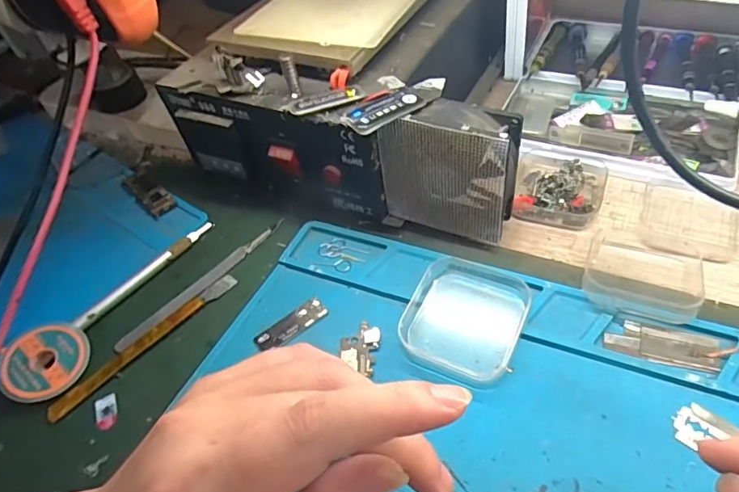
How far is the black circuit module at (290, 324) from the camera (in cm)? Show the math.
Edges: (258, 349), (323, 304)
Physical size parallel to the image plane ≈ 4.7 cm
Apparent size = √((323 − 258)² + (349 − 304)²) = 79 px
Focal length ≈ 490 px
Depth = focal length × physical size / apparent size = 490 × 4.7 / 79 = 29.2 cm
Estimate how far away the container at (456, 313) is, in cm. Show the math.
Edges: (407, 303), (517, 343)
Physical size parallel to the image plane ≈ 6.6 cm
Apparent size = √((517 − 407)² + (343 − 303)²) = 117 px
Depth = focal length × physical size / apparent size = 490 × 6.6 / 117 = 27.6 cm
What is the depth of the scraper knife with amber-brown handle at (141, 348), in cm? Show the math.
Edges: (47, 419), (232, 277)
Physical size parallel to the image plane ≈ 14.0 cm
Apparent size = √((232 − 47)² + (419 − 277)²) = 233 px
Depth = focal length × physical size / apparent size = 490 × 14.0 / 233 = 29.4 cm
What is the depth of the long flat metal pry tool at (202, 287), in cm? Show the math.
Edges: (115, 352), (281, 222)
Physical size parallel to the image plane ≈ 13.8 cm
Apparent size = √((281 − 115)² + (352 − 222)²) = 211 px
Depth = focal length × physical size / apparent size = 490 × 13.8 / 211 = 32.0 cm
